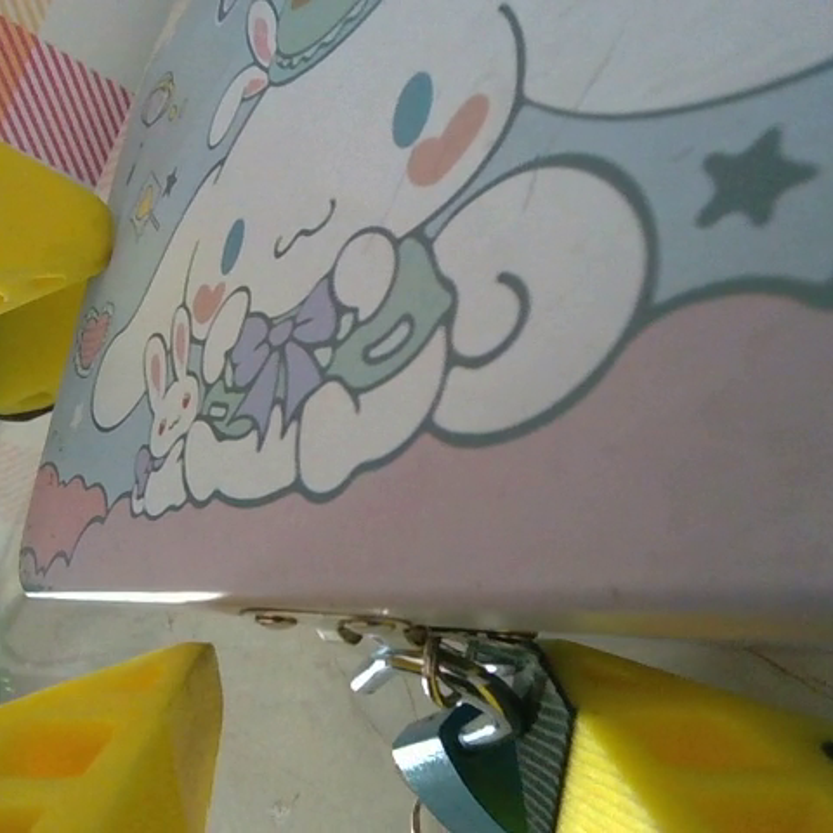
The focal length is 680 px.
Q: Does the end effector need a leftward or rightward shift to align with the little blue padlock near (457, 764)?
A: Right
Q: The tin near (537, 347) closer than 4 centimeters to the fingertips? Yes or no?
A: No
